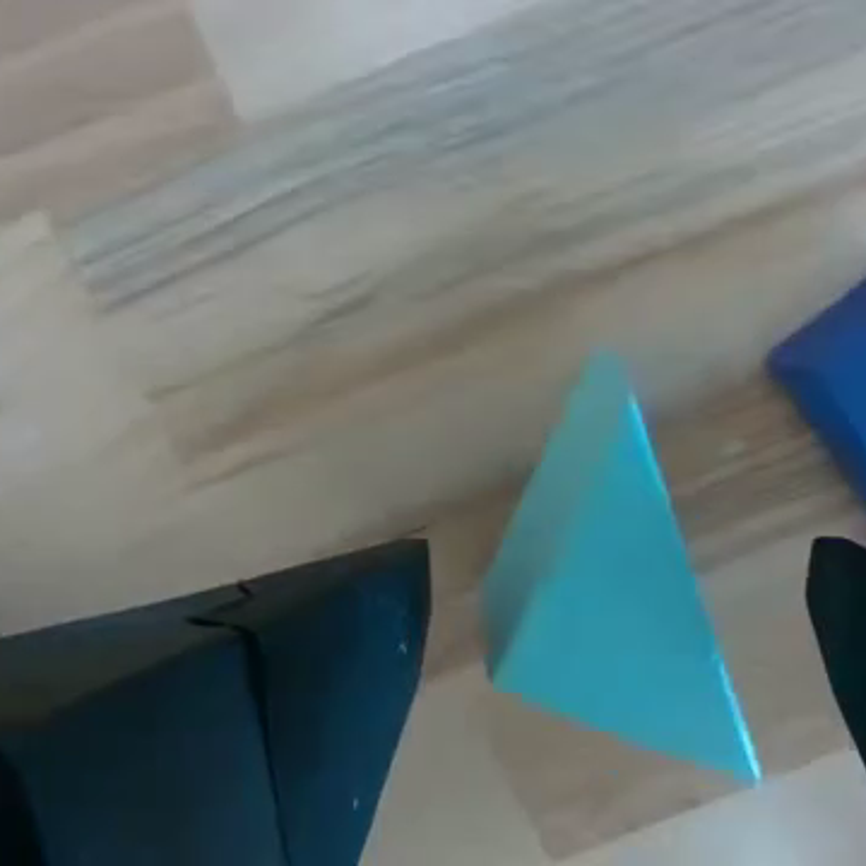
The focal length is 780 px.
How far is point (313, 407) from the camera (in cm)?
12.0
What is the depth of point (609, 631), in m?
0.098
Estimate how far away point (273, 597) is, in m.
0.080
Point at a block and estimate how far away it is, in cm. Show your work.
Position in the image: (602, 645)
Endpoints: (487, 632), (689, 564)
Span in the image = √((689 - 487)² + (632 - 564)²) = 213 px
True span ≈ 2.8 cm
Distance = focal length × true span / span in the image = 780 × 2.8 / 213 = 10.3 cm
